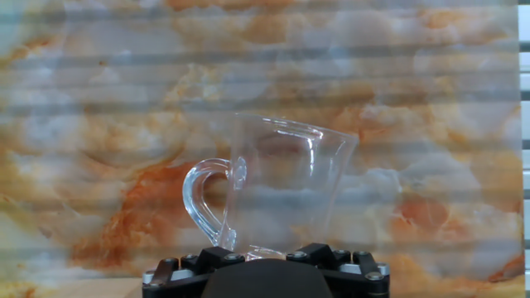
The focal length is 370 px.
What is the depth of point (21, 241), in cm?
31.5
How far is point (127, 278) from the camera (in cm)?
30.8
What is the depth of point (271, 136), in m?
0.312
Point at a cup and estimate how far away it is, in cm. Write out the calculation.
Location: (282, 170)
Edges: (198, 163), (331, 208)
Apparent size = √((331 − 198)² + (208 − 163)²) = 140 px
Real size ≈ 11.7 cm
Depth = focal length × real size ÷ apparent size = 370 × 11.7 ÷ 140 = 30.9 cm
